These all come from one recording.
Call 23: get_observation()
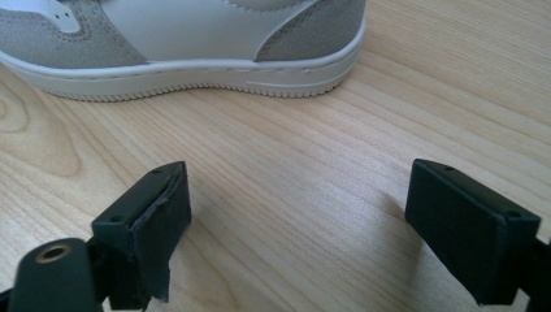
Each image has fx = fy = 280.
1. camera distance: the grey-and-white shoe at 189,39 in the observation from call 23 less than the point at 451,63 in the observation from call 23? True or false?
true
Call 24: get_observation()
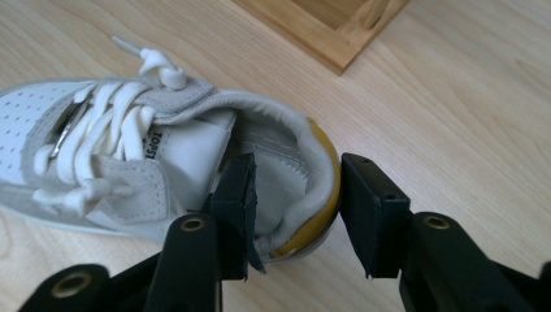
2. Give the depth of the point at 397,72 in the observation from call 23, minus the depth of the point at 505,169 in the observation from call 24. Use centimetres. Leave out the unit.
-2.9
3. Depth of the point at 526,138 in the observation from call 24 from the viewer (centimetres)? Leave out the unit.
17.5
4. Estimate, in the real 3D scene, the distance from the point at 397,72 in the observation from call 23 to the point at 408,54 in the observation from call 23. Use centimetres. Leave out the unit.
1.6
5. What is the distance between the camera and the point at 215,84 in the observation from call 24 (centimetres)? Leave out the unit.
17.0
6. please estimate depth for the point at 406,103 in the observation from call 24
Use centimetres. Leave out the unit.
17.7
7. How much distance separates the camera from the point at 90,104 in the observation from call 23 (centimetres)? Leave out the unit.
12.8
